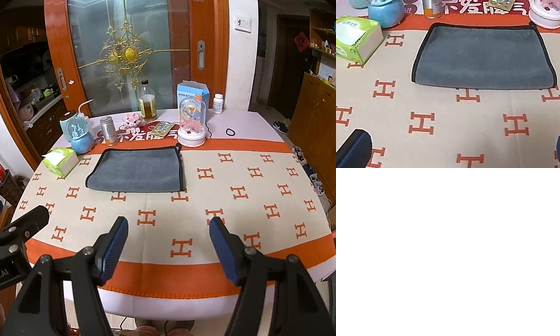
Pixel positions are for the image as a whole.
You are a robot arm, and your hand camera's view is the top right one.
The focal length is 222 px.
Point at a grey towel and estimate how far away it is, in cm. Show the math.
Location: (483, 56)
Edges: (416, 56), (549, 57)
Span in pixels = √((549 - 416)² + (57 - 56)²) = 133 px
Actual span ≈ 29.7 cm
Depth = focal length × actual span / span in pixels = 222 × 29.7 / 133 = 49.6 cm
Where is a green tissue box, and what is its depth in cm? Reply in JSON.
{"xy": [352, 39], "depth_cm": 45.2}
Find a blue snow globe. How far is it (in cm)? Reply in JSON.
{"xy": [385, 2], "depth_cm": 52.3}
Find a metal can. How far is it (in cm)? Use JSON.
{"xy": [432, 1], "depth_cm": 55.5}
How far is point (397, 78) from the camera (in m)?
0.463
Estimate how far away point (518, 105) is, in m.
0.417
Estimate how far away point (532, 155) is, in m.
0.353
